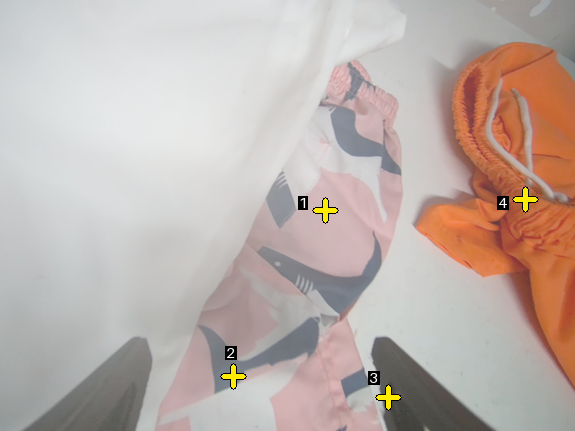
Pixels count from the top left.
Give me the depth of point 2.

131 millimeters

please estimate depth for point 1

159 millimeters

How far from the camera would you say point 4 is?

219 millimeters

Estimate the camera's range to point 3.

90 millimeters

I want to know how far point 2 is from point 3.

80 millimeters

